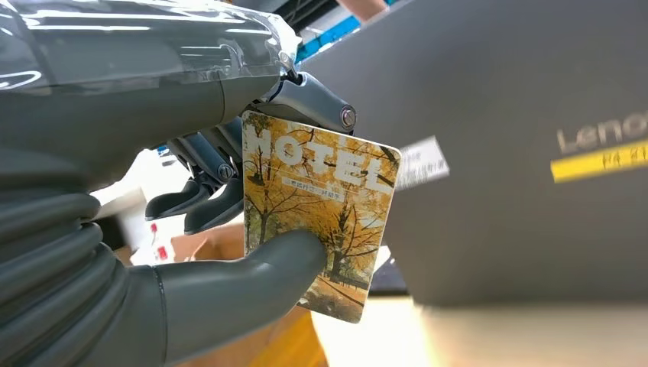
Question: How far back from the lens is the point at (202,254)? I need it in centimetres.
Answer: I'd say 31.3 centimetres.

